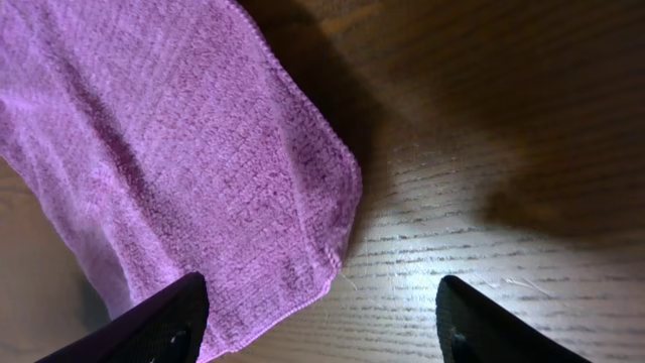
State the distance between the gripper fingertips and the cloth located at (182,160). Report lengths in cm. Format: JSON
Answer:
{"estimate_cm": 12.0}
